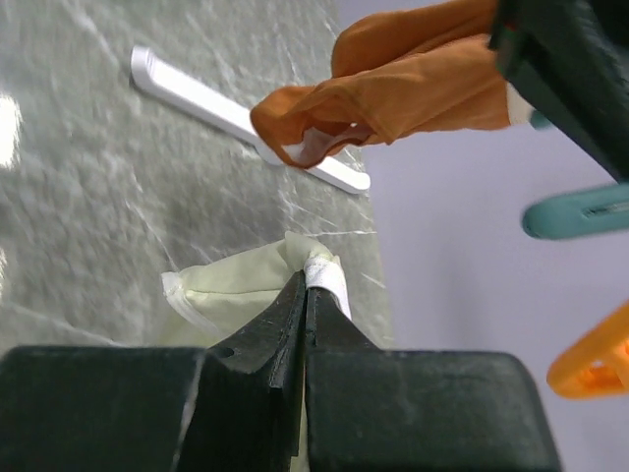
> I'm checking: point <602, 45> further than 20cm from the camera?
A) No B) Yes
A
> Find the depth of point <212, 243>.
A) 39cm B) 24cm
A
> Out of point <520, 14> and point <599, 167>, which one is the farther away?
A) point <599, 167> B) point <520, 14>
A
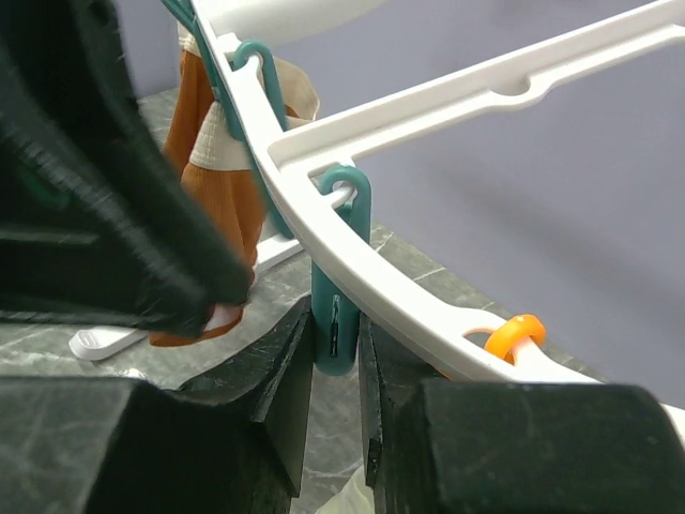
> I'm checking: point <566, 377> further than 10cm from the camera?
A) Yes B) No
B
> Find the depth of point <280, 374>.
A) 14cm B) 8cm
B
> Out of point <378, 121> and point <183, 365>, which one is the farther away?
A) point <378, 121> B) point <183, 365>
B
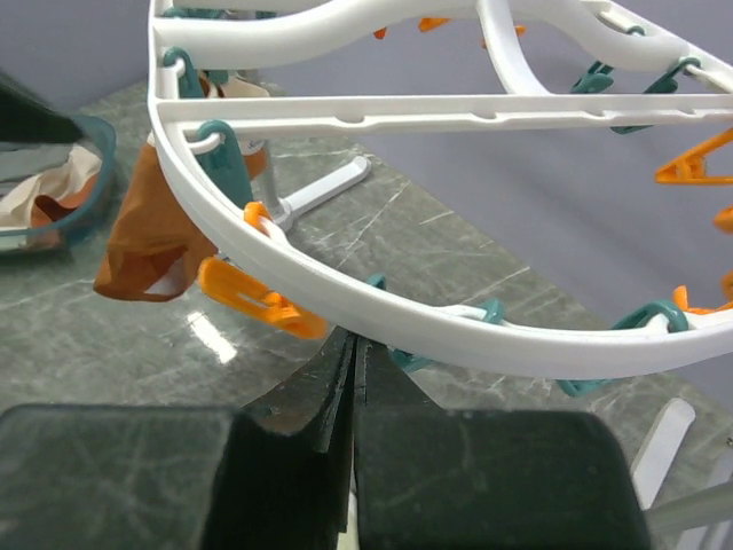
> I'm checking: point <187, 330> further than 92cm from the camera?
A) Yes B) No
B
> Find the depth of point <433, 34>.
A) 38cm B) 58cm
B
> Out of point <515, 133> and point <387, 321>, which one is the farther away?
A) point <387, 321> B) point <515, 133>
B
